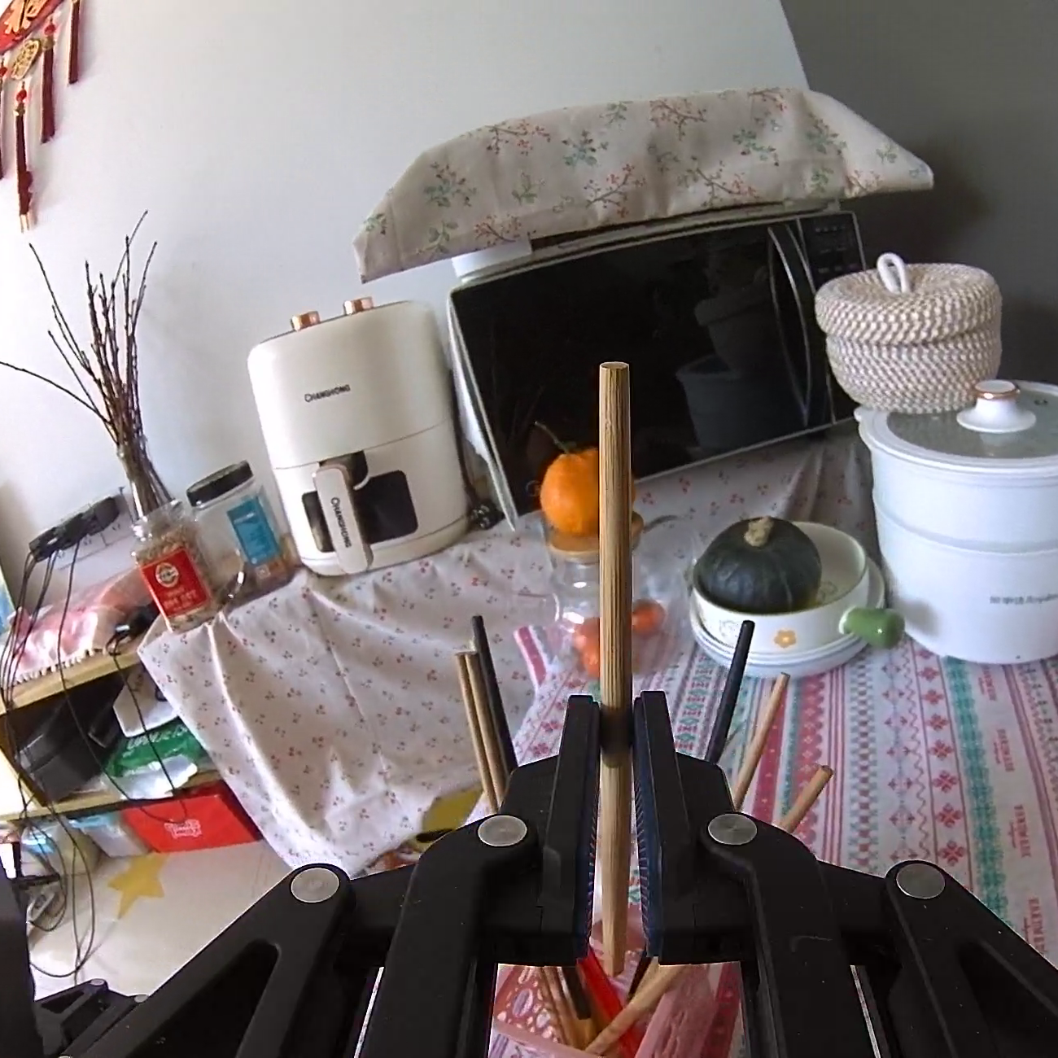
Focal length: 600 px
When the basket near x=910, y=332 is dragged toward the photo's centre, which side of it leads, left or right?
Left
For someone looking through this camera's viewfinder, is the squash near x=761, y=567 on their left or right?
Right
